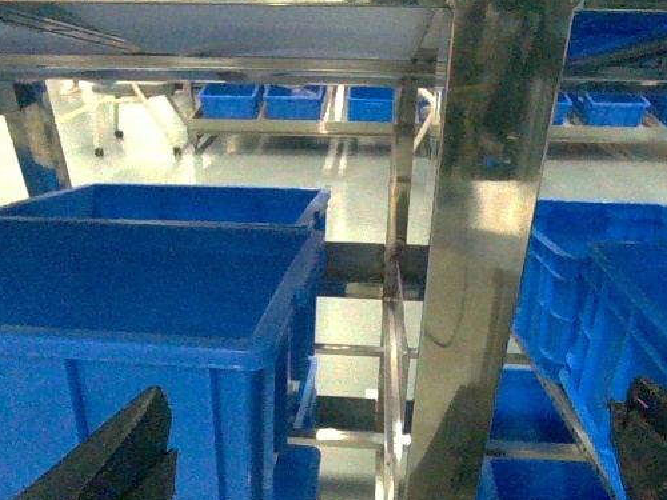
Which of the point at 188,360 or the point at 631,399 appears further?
the point at 188,360

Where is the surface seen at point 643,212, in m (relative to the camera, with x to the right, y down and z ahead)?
(0.576, -0.070, 0.988)

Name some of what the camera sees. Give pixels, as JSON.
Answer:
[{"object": "steel post", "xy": [484, 286]}]

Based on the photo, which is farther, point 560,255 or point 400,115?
point 400,115

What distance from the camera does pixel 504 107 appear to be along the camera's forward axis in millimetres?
185

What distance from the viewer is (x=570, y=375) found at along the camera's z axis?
1.888ft

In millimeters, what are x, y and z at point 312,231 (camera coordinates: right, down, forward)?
(-25, -22, 665)

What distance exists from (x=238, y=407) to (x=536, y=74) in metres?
0.280

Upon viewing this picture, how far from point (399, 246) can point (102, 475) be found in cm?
96.7

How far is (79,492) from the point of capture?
0.229 ft

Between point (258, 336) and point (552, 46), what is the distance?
0.252 metres

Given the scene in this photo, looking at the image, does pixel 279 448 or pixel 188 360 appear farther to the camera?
pixel 279 448

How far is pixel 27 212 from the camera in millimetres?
838

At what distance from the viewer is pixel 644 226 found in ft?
3.249

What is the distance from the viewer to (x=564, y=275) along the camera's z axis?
60.5 cm

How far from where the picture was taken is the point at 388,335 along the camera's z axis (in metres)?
0.766

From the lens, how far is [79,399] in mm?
368

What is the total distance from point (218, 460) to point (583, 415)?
0.374 m
